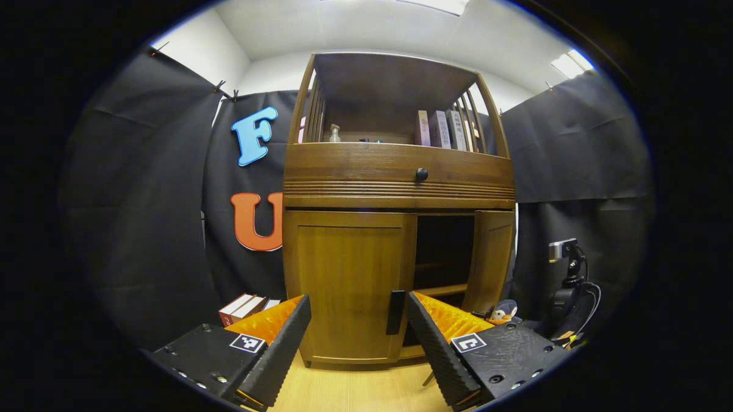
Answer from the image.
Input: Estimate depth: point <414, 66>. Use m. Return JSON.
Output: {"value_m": 0.483}
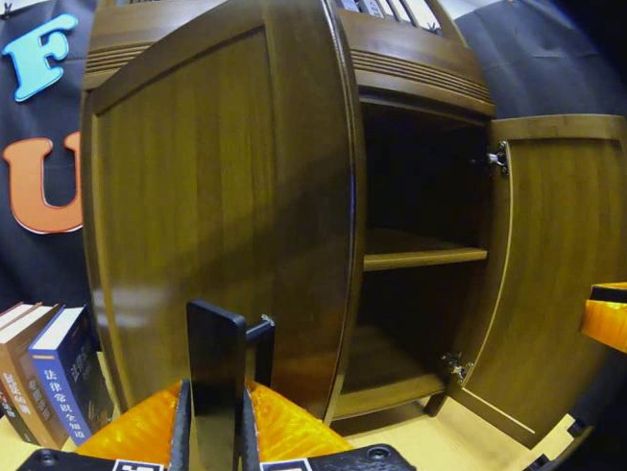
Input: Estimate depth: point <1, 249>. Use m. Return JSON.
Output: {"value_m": 0.465}
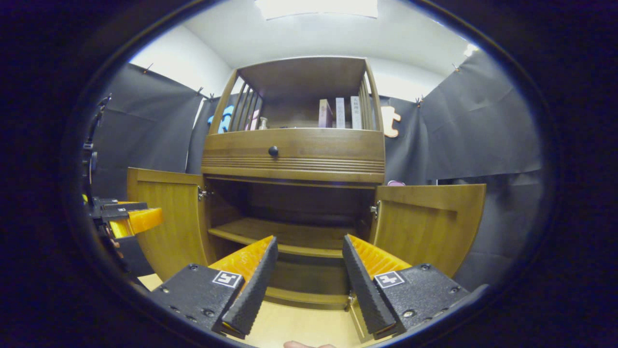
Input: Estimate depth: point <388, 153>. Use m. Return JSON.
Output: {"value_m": 0.799}
